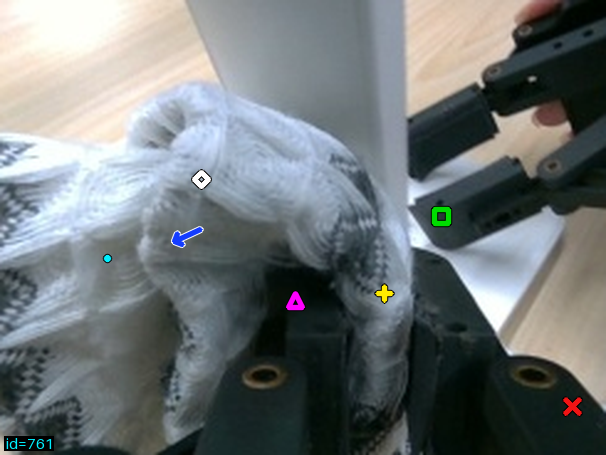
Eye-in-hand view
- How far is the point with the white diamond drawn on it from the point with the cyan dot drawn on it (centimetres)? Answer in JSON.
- {"result_cm": 2.3}
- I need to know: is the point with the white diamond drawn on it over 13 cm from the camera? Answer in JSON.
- {"result": false}
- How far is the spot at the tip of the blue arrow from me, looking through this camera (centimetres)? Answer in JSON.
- {"result_cm": 8.0}
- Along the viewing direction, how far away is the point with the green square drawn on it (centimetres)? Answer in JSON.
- {"result_cm": 17.8}
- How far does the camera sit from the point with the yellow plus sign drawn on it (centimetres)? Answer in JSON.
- {"result_cm": 8.3}
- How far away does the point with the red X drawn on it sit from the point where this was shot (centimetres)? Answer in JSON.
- {"result_cm": 6.1}
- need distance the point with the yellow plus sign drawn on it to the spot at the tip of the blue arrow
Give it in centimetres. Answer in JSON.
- {"result_cm": 3.3}
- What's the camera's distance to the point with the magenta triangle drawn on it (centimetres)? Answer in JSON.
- {"result_cm": 8.5}
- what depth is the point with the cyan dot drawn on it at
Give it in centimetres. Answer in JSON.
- {"result_cm": 8.6}
